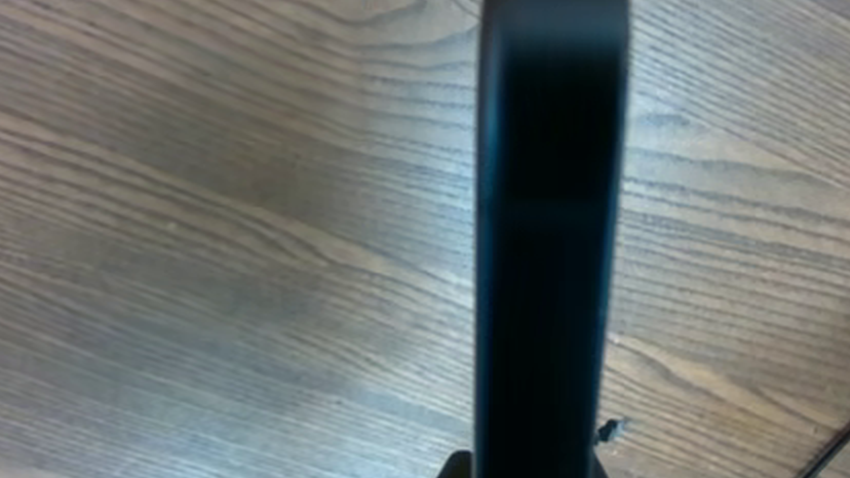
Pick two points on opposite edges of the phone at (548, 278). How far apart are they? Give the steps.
Physical size ≈ 1.0 cm
Opposite edges: (478, 276), (609, 281)
Size in pixels = √((609 − 478)² + (281 − 276)²) = 131 px
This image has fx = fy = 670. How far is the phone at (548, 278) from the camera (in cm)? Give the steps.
Distance from the camera = focal length × physical size / size in pixels = 670 × 1.0 / 131 = 5.1 cm
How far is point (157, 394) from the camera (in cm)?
33.1
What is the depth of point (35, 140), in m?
0.30
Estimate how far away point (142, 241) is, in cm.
31.8
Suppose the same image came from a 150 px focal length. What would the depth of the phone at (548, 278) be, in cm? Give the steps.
Distance from the camera = focal length × physical size / size in pixels = 150 × 1.0 / 131 = 1.1 cm
